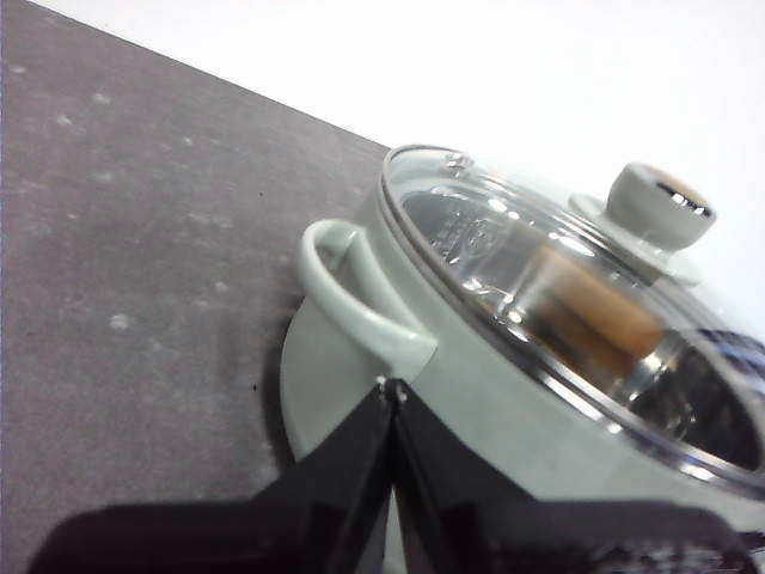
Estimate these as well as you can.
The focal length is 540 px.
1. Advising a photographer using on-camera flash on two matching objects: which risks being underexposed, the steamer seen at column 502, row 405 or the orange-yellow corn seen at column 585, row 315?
the orange-yellow corn
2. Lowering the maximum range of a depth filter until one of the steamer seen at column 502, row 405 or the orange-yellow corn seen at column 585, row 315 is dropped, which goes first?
the orange-yellow corn
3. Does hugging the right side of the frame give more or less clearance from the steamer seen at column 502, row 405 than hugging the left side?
less
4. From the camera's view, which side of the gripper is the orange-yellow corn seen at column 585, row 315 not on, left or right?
left
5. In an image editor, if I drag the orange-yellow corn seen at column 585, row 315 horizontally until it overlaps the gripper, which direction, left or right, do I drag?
left
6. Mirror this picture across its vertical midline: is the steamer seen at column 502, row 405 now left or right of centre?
left
